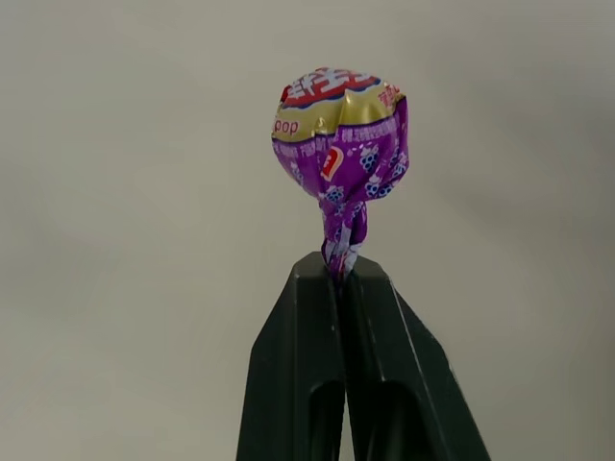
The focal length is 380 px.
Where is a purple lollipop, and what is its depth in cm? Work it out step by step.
Location: (337, 134)
Edge pixels: (301, 185), (407, 136)
Size in pixels = √((407 - 301)² + (185 - 136)²) = 117 px
Actual size ≈ 2.5 cm
Distance = focal length · actual size / size in pixels = 380 · 2.5 / 117 = 8.1 cm
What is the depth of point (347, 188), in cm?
7.7
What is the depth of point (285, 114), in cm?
8.2
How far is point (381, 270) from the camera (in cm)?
8.1
